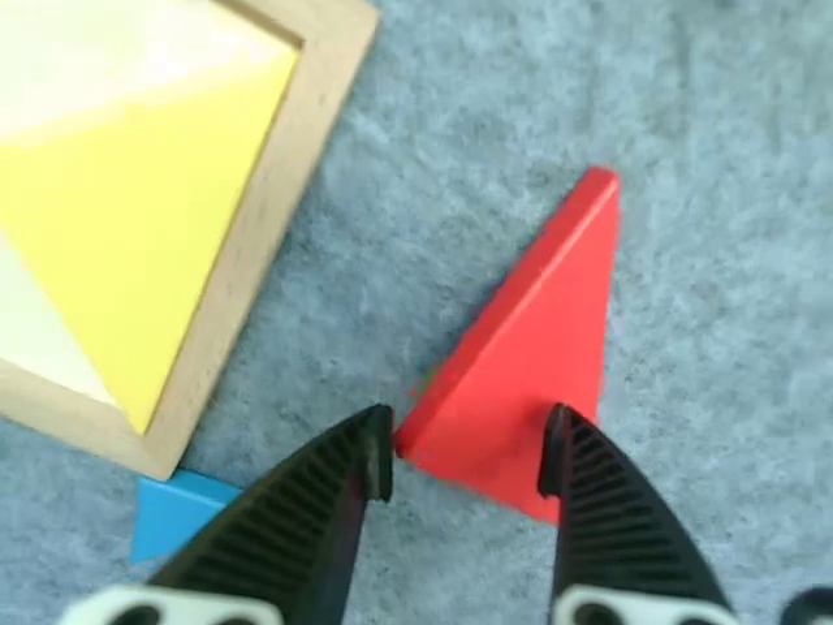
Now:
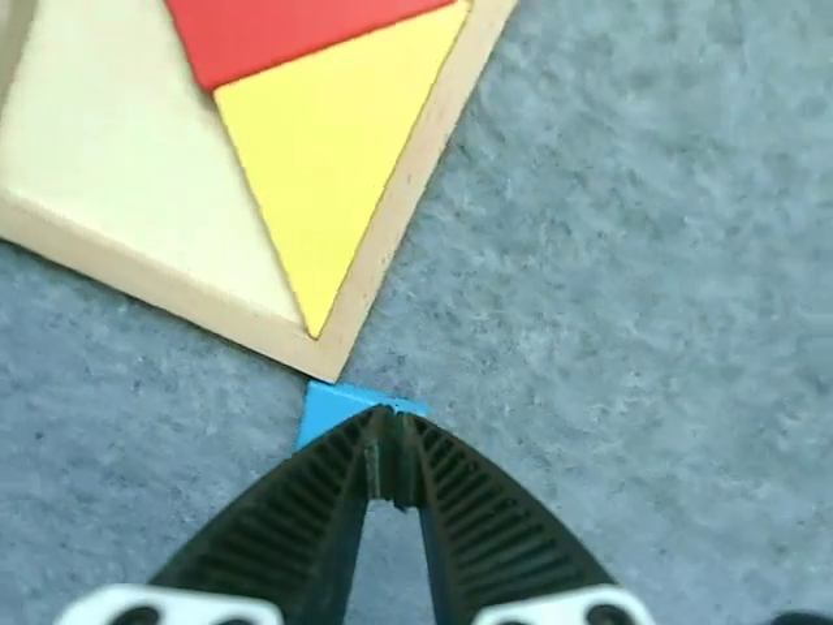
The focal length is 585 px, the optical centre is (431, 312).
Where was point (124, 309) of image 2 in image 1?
out of view
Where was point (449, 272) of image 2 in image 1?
[297, 374]
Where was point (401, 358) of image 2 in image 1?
[248, 452]
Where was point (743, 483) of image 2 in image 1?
hidden
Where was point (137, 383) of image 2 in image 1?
out of view
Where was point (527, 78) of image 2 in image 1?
[387, 169]
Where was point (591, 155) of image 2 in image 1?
[464, 266]
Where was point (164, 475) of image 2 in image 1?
[18, 526]
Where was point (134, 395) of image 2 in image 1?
out of view
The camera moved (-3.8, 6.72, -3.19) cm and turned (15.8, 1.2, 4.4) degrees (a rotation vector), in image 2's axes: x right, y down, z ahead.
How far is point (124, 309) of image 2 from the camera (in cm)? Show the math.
In image 1: out of view, so can't triangulate
Estimated depth ≈ 16.7 cm
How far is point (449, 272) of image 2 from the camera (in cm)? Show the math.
In image 1: (297, 374)
Lens distortion: small
Corrected for the turn = (297, 374) rotated by (-15.8, -1.2, -4.4) degrees = (286, 559)
Shift in y = 559 − 272 = 287 px
Pixels from centre = 559 − 312 = 247 px
Depth = (focal length × move down − pixels from centre × move ahead) / shift = (585 × 6.72 − 247 × (-3.19)) / 287 = (3931.2 − (-787.93)) / 287 = 4719.13 / 287 = 16.4 cm
